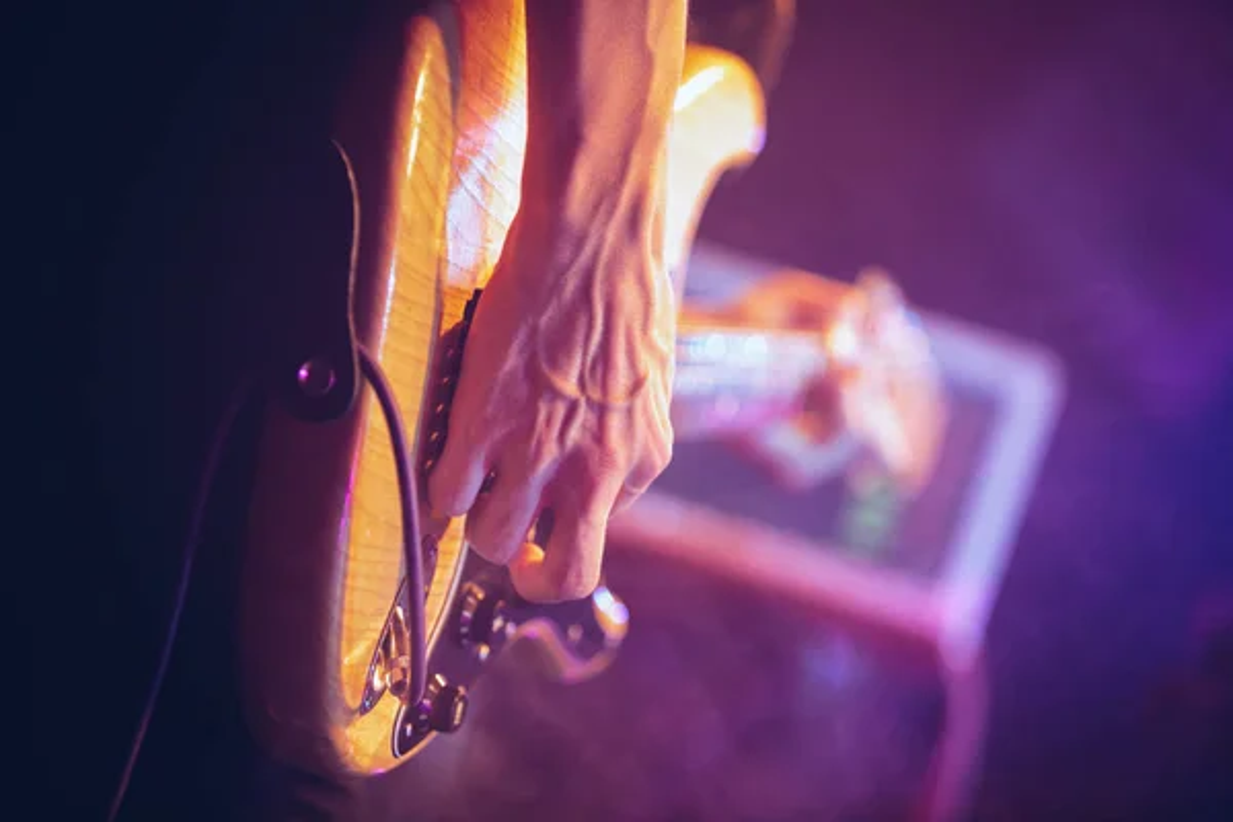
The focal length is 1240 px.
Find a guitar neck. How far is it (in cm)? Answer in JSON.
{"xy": [740, 377], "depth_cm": 91.1}
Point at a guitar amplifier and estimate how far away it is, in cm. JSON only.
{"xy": [857, 504], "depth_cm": 126.6}
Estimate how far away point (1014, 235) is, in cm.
126.5
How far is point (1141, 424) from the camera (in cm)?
129.3
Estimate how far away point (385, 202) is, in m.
0.40
